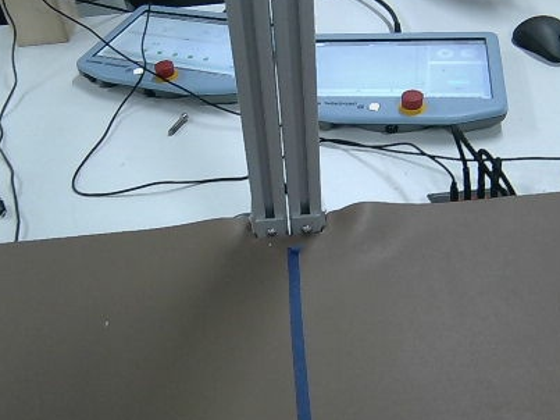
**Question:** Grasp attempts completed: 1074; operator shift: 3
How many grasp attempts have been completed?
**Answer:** 1074 grasp attempts

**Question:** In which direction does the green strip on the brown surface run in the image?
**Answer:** The strip is blue, not green; it runs roughly vertically.

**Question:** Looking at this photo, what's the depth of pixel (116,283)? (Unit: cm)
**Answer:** 57.7 centimetres

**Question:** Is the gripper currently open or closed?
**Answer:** The gripper appears to be closed, as its two grey bars are nearly touching.

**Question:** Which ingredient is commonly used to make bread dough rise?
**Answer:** Yeast

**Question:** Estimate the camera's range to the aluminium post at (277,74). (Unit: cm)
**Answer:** 48.7 centimetres

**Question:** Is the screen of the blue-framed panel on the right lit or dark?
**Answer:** The screen appears to be lit.

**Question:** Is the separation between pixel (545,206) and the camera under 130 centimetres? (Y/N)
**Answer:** Y

